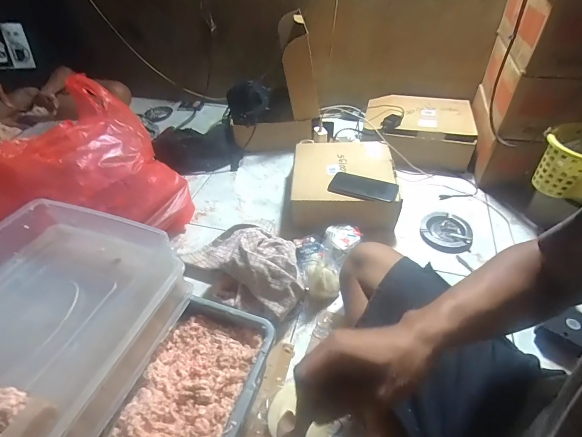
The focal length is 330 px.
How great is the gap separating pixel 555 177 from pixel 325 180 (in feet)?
1.627

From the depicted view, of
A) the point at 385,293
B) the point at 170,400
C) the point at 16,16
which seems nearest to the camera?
the point at 170,400

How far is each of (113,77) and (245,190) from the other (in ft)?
2.982

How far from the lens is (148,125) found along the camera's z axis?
4.102 feet

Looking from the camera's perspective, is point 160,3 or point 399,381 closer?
point 399,381

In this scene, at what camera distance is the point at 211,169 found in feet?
3.461

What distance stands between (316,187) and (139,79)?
41.49 inches

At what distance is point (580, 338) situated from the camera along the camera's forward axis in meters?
0.567

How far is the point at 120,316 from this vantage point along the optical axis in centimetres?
47.7

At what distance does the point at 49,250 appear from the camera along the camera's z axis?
558mm

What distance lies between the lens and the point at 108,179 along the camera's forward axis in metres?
0.647

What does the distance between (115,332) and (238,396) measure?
19.5 centimetres

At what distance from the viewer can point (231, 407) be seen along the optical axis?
1.463 ft

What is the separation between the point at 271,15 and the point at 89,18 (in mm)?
739

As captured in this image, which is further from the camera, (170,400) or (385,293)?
(385,293)

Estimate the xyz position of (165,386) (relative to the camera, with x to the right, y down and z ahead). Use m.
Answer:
(-0.183, 0.245, 0.478)

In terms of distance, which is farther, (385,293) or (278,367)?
(278,367)

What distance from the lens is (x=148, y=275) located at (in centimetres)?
51.6

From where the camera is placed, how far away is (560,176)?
69.7 cm

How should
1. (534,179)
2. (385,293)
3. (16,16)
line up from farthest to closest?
(16,16), (534,179), (385,293)

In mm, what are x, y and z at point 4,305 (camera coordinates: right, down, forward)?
(-424, 129, 487)

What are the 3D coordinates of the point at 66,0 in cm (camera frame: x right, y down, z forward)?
(-81.3, -79.0, 118.9)

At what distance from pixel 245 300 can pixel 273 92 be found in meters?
0.999
